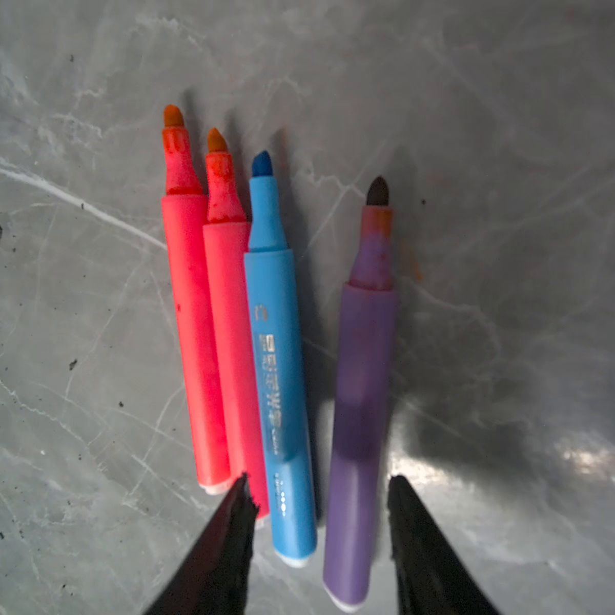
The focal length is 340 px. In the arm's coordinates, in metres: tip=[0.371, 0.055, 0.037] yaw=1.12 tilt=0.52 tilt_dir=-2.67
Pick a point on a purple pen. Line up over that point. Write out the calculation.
Purple pen: pixel (368, 306)
Spot straight below the gripper: (331, 467)
Gap right in the picture ~ 0.012 m
Gap up in the picture ~ 0.048 m
Picture right, in the arm's axes = (cos(yaw), sin(yaw)) = (cos(1.12), sin(1.12)) = (0.436, 0.900)
Picture up, in the arm's axes = (-sin(yaw), cos(yaw)) = (-0.900, 0.436)
Move = gap right * picture right + gap up * picture up = 0.012 * (0.436, 0.900) + 0.048 * (-0.900, 0.436) = (-0.038, 0.032) m
Target = tip + move = (0.371, 0.055) + (-0.038, 0.032) = (0.333, 0.087) m
Distance to move = sqrt((-0.038)**2 + 0.032**2) = 0.050 m
Lined up before the move (within 0.02 m)? 0.050 >= 0.02, so no
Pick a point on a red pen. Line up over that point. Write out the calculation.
Red pen: pixel (184, 201)
Spot straight below the gripper: (331, 467)
Gap right in the picture ~ -0.046 m
Gap up in the picture ~ 0.075 m
Picture right, in the arm's axes = (cos(yaw), sin(yaw)) = (cos(1.12), sin(1.12)) = (0.436, 0.900)
Picture up, in the arm's axes = (-sin(yaw), cos(yaw)) = (-0.900, 0.436)
Move = gap right * picture right + gap up * picture up = -0.046 * (0.436, 0.900) + 0.075 * (-0.900, 0.436) = (-0.088, -0.009) m
Target = tip + move = (0.371, 0.055) + (-0.088, -0.009) = (0.283, 0.046) m
Distance to move = sqrt((-0.088)**2 + (-0.009)**2) = 0.088 m
Lined up before the move (within 0.02 m)? 0.088 >= 0.02, so no
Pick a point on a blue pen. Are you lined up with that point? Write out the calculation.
Blue pen: pixel (269, 261)
Spot straight below the gripper: (331, 467)
Gap right in the picture ~ -0.016 m
Gap up in the picture ~ 0.059 m
Picture right, in the arm's axes = (cos(yaw), sin(yaw)) = (cos(1.12), sin(1.12)) = (0.436, 0.900)
Picture up, in the arm's axes = (-sin(yaw), cos(yaw)) = (-0.900, 0.436)
Move = gap right * picture right + gap up * picture up = -0.016 * (0.436, 0.900) + 0.059 * (-0.900, 0.436) = (-0.060, 0.011) m
Target = tip + move = (0.371, 0.055) + (-0.060, 0.011) = (0.311, 0.066) m
Distance to move = sqrt((-0.060)**2 + 0.011**2) = 0.061 m
Lined up (within 0.02 m)? 0.061 >= 0.02, so no
